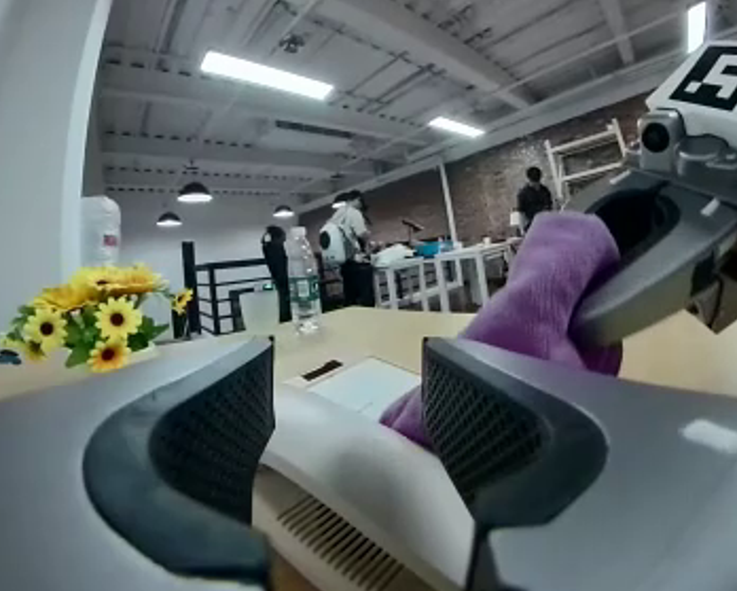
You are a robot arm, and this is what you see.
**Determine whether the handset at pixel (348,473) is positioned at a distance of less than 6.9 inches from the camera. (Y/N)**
Y.

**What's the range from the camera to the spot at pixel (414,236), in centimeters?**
537.9

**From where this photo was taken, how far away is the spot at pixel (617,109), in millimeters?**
3592

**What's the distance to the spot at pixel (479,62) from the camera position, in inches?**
118.2

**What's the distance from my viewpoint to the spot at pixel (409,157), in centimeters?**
510.9

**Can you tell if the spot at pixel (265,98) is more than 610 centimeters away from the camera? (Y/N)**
N.

